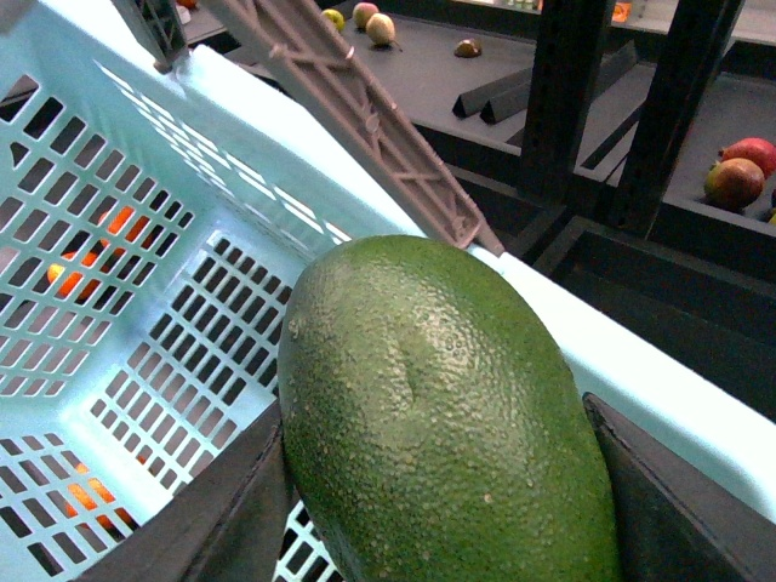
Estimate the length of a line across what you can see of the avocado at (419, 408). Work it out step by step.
True size ≈ 5.2 cm
Edge pixels: (281, 408), (583, 408)
Apparent size = 583 − 281 = 302 px
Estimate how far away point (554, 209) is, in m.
0.713
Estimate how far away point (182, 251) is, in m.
0.388
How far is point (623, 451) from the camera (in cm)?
8.1
